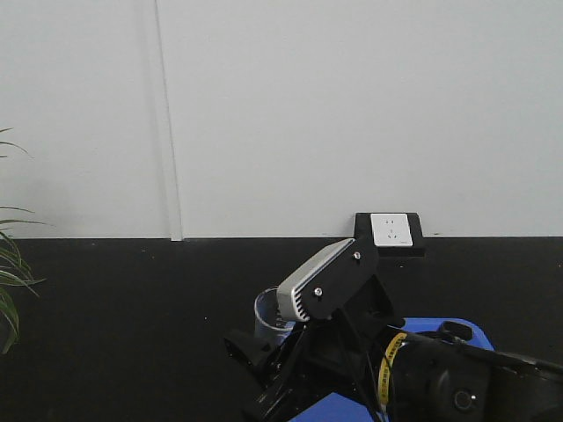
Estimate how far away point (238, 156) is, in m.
0.98
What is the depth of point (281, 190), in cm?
101.8
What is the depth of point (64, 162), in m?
0.99
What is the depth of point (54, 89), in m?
0.91
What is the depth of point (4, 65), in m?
0.89
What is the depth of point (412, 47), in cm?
89.2
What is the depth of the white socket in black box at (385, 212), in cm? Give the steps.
Real size ≈ 14.3 cm
Opposite edges: (355, 213), (415, 212)
Apparent size = √((415 − 355)² + (213 − 212)²) = 60 px
Focal length ≈ 430 px
Distance from the camera = focal length × real size ÷ apparent size = 430 × 14.3 ÷ 60 = 102.5 cm
